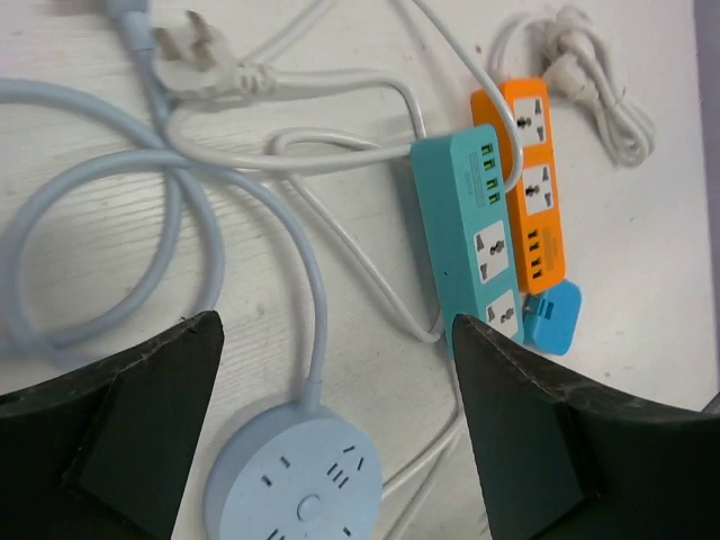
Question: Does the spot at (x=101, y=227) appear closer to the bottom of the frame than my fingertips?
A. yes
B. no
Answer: B.

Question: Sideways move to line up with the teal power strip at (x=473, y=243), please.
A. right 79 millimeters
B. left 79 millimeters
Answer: A.

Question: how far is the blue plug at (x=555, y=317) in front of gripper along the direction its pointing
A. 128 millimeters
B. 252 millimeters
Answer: A.

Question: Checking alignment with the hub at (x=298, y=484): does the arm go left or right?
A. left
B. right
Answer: A.

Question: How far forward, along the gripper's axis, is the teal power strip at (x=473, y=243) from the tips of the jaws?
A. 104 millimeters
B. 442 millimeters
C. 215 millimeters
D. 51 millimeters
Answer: A.

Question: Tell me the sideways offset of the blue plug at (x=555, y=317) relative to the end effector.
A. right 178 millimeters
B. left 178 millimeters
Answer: A.

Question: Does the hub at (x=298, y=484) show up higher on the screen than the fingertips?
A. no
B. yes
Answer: A.

